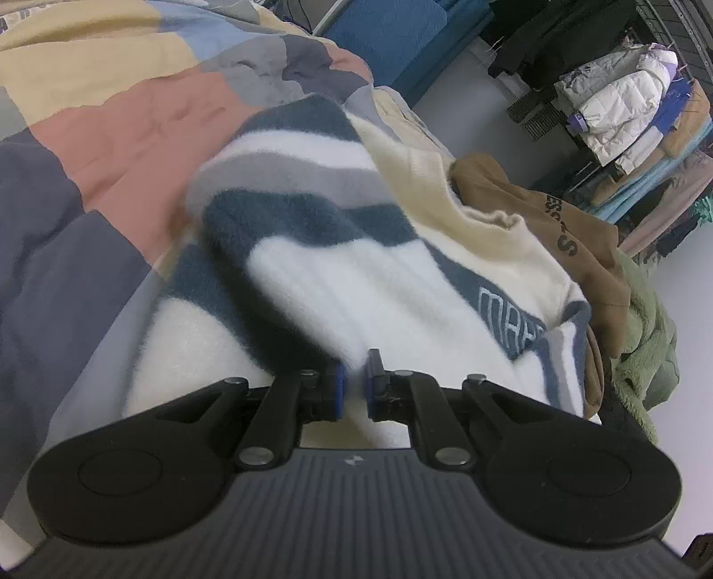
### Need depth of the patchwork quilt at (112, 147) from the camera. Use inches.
about 7.9 in

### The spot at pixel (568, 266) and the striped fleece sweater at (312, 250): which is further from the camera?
the spot at pixel (568, 266)

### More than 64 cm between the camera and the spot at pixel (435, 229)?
nope

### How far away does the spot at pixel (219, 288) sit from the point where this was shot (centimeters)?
about 15.3 cm

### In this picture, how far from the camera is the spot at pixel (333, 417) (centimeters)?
about 9.9 cm

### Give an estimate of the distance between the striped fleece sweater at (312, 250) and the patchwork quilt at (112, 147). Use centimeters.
about 19.3 cm

